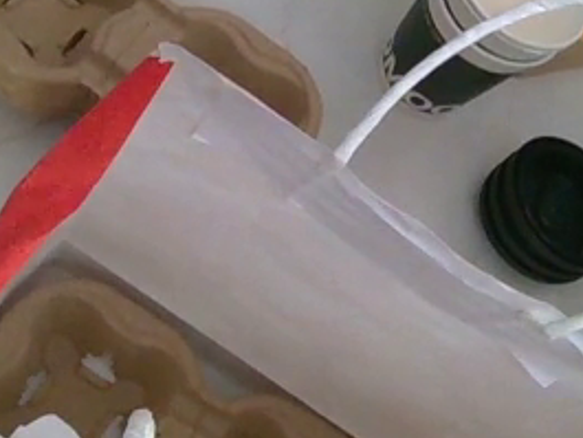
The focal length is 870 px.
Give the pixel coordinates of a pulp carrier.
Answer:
(166, 432)

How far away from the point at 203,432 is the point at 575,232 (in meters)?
0.275

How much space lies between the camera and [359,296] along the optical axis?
1.051 feet

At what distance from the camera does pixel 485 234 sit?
571 mm

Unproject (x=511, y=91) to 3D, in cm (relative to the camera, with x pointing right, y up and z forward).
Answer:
(15.8, 9.2, 61.7)

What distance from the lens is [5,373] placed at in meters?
0.406

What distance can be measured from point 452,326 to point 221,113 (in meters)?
0.108

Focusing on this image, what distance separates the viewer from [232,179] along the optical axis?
299mm

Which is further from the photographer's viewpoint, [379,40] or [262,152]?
[379,40]

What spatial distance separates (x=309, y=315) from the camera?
1.181 feet

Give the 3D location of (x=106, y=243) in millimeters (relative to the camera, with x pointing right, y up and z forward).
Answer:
(-87, -11, 408)

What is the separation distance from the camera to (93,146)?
0.236 metres

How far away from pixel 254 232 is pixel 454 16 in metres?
0.221

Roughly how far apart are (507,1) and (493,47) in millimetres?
26

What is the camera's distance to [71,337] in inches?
17.34

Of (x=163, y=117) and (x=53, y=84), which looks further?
(x=53, y=84)

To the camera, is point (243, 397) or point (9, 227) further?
point (243, 397)

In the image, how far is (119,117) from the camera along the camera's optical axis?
239mm
